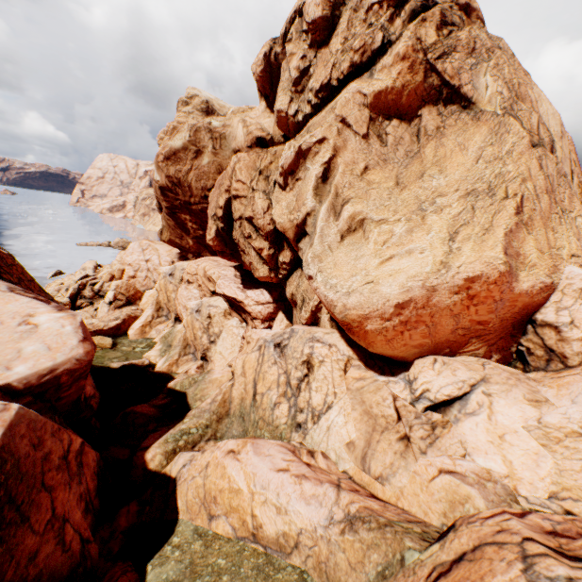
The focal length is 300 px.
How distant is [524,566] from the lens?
4.73 m

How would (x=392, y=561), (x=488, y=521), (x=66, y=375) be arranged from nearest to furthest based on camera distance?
(x=488, y=521) → (x=392, y=561) → (x=66, y=375)

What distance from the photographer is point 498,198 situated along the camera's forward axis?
14160mm

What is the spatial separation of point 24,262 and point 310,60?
219ft

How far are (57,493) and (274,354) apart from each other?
32.9 ft

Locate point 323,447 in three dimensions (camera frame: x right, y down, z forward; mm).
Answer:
(1444, 7068, 13707)

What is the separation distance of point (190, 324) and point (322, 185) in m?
20.5

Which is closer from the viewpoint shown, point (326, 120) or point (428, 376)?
point (428, 376)

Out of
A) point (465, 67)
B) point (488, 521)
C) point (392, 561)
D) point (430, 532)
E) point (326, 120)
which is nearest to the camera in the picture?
point (488, 521)

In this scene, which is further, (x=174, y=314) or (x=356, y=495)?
(x=174, y=314)

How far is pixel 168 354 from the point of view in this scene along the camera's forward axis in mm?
30439

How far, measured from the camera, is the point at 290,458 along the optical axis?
12.5m

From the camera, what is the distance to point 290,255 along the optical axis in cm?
1919

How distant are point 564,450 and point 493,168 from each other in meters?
12.7

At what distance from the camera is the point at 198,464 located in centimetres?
1308

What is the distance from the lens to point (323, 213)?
14.6 metres

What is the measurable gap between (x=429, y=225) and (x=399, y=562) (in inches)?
488

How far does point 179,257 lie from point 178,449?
31.7 metres

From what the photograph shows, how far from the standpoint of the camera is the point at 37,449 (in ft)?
30.4

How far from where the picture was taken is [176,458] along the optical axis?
14.5m

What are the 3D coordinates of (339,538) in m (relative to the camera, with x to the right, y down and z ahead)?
(1.39, 7.15, 8.81)

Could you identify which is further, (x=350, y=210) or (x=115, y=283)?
(x=115, y=283)

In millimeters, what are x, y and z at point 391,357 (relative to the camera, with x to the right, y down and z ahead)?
(5050, 3303, 15133)
